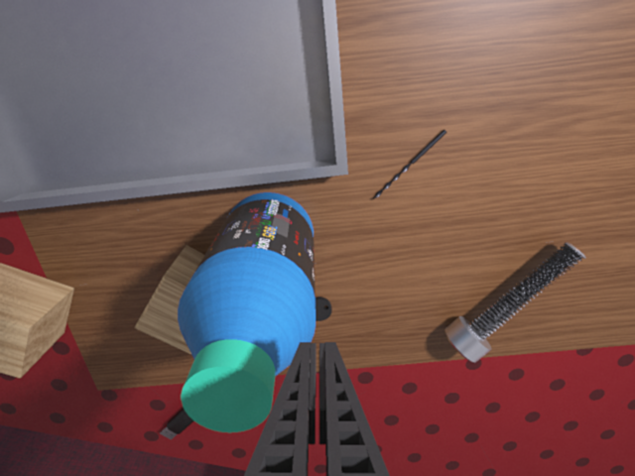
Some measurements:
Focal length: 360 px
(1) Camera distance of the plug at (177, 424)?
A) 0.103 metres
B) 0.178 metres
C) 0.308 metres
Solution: C
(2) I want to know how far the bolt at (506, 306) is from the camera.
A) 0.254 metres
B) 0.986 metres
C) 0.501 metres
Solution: A
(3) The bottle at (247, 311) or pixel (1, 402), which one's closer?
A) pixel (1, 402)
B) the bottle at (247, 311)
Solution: B
